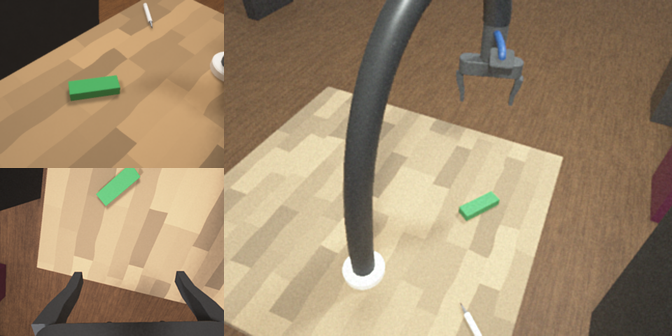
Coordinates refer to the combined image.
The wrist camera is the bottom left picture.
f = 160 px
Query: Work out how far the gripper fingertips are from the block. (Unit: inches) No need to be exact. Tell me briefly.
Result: Distance is 11 inches.
